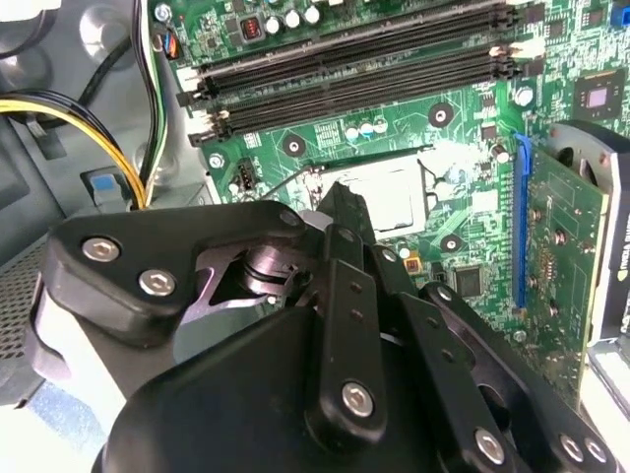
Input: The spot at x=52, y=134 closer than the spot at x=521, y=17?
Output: No
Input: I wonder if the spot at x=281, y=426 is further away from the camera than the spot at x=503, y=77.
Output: No
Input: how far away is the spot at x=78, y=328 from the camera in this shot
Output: 6.9cm
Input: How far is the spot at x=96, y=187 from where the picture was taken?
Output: 23.6cm
